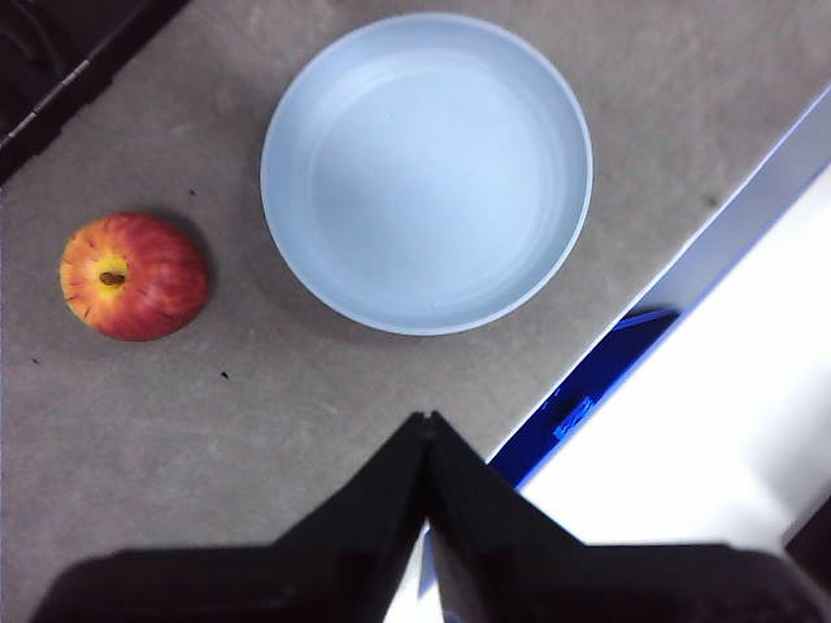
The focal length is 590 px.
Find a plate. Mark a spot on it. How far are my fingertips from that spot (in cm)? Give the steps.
Where the fingertips would meet: pixel (430, 454), depth ~ 12.3 cm
Plate: pixel (427, 173), depth ~ 36.7 cm
Ahead = object depth - fingertip depth = 36.7 - 12.3 = 24.4 cm
Right of the fingertips ~ 0.1 cm
Down from the fingertips ~ -11.7 cm
Straight-line distance = sqrt(ahead**2 + right**2 + down**2) = sqrt(24.4**2 + 0.1**2 + (-11.7)**2) = 27.1 cm
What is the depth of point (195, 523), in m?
0.353
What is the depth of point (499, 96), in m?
0.370
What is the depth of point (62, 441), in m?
0.367
